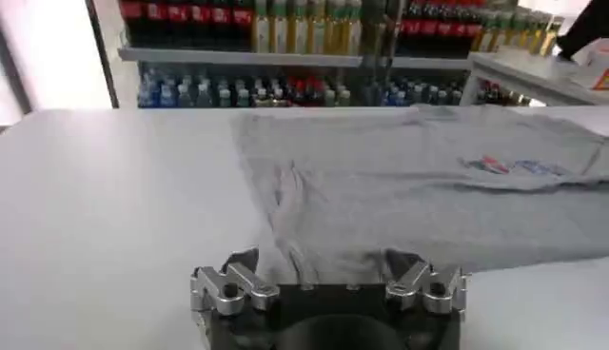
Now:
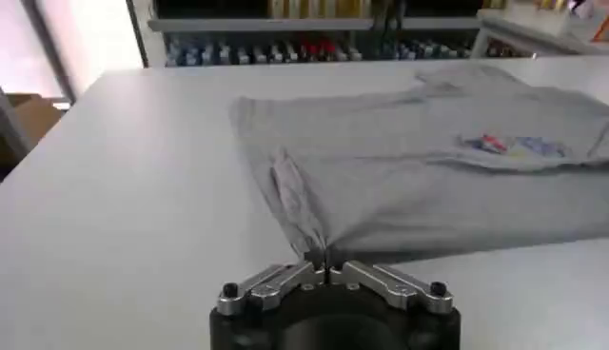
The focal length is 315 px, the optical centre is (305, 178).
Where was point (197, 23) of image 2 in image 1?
[174, 54]
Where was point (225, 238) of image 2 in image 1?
out of view
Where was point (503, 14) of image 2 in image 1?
[496, 58]
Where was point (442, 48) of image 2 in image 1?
[432, 88]
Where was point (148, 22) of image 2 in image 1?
[119, 50]
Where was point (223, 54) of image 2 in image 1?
[202, 87]
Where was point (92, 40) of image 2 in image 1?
[61, 66]
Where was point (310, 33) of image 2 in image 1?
[297, 69]
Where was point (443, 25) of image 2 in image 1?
[434, 65]
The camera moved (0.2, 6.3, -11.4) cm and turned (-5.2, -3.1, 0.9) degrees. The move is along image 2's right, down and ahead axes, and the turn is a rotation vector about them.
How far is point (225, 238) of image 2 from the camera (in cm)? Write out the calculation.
Same point in image 1: out of view, so can't triangulate
Estimated depth ~ 26.5 cm
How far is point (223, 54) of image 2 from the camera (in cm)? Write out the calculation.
Same point in image 1: (202, 87)
Lens distortion: small
Without the rotation = (202, 87) rotated by (5.2, 3.1, -0.9) degrees = (216, 58)
Shift in x = 216 - 223 = -7 px, too small to triangulate
Estimated depth ~ 126.9 cm
